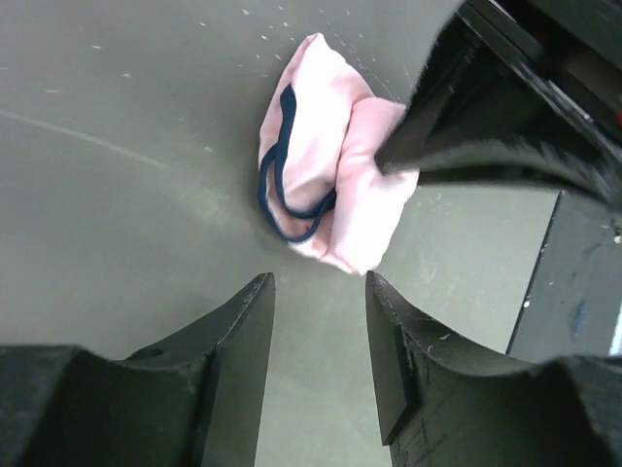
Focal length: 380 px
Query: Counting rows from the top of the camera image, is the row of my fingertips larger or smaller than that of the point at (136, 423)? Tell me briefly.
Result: The row number is smaller for the fingertips.
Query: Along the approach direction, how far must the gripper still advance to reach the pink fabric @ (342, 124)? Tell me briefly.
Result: It's 3.8 inches.
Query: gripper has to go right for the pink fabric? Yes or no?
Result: Yes.
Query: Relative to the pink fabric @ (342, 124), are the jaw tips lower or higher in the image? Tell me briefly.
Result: In the image, the jaw tips appear lower than the pink fabric @ (342, 124).
